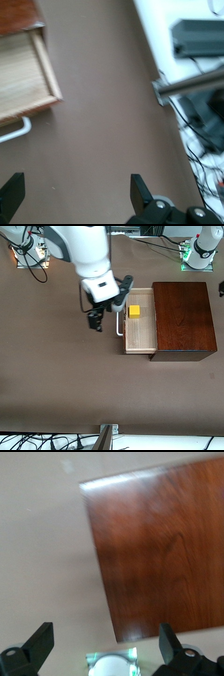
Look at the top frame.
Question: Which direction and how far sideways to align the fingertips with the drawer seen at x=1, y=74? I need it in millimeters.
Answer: left by 182

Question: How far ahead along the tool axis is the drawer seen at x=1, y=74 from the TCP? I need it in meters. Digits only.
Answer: 0.243

